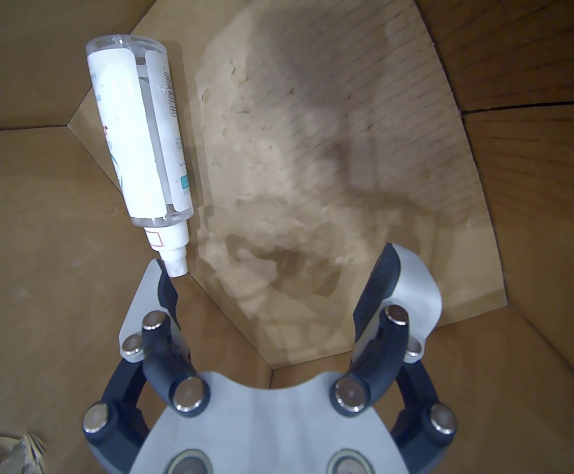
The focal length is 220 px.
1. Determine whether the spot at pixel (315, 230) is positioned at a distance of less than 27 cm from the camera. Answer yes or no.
yes
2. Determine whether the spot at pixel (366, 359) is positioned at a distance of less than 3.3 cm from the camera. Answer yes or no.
no
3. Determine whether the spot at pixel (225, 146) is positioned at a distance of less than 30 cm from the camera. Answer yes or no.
yes
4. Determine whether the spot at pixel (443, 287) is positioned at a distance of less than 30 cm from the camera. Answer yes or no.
yes
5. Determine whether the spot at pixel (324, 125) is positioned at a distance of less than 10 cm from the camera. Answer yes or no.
no
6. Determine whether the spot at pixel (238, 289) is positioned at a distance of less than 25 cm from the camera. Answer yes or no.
yes
